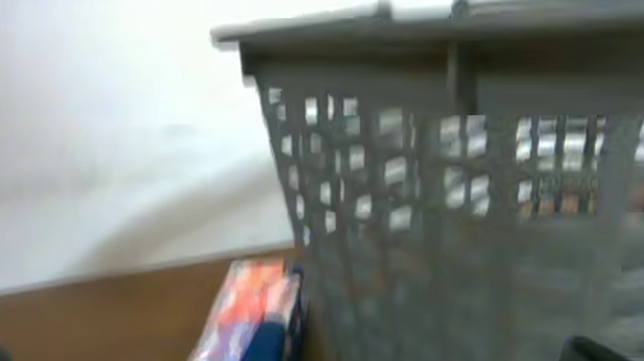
Is the surface at 629,335 or the surface at 471,82 the nearer one? -> The surface at 471,82.
Camera-to-surface at 637,328 range? -> 196 mm.
Of the surface at 252,190 and the surface at 383,176, which sits deeper in the scene? -> The surface at 252,190.
